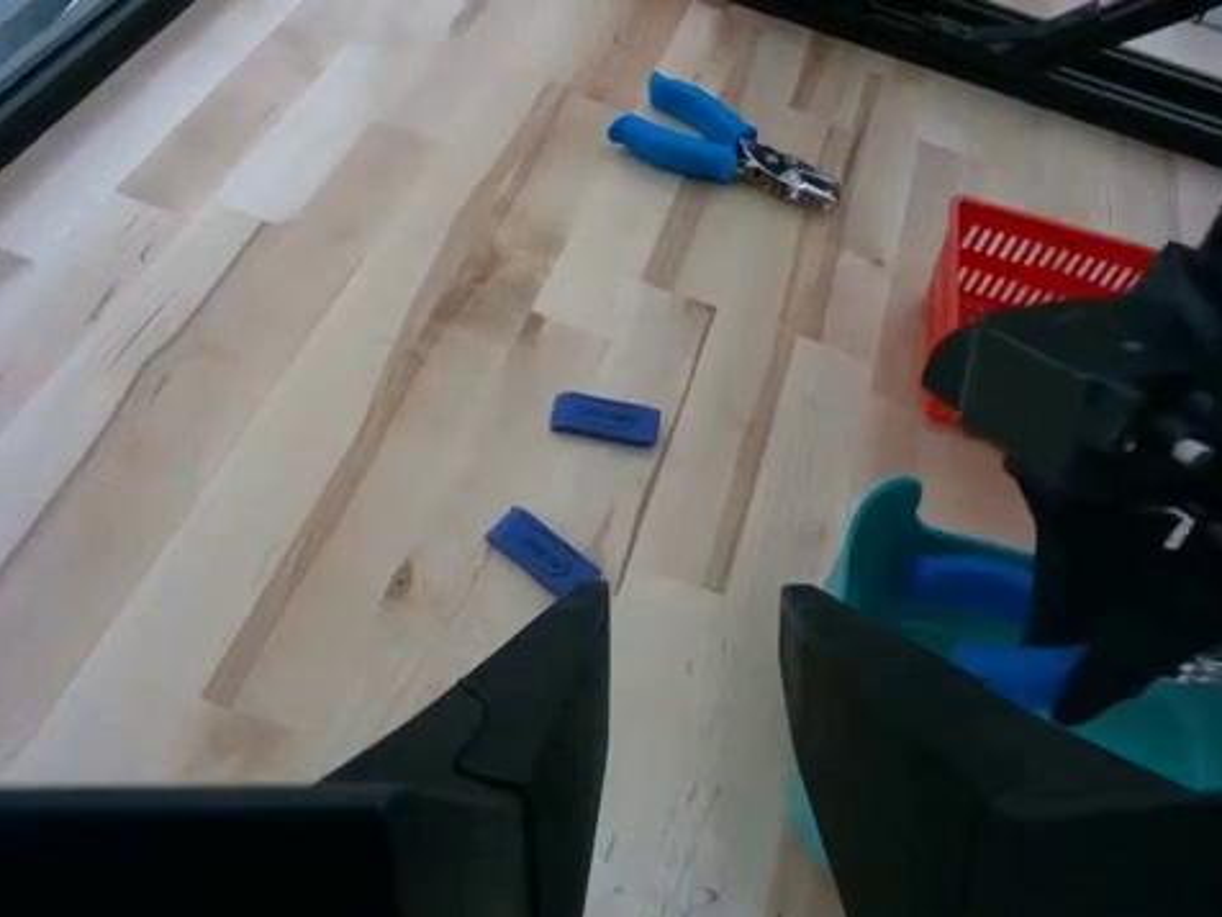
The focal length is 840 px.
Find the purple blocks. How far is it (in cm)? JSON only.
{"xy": [602, 419], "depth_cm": 38.4}
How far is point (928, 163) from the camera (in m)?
0.525
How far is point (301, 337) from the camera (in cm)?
38.8
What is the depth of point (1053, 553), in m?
0.266
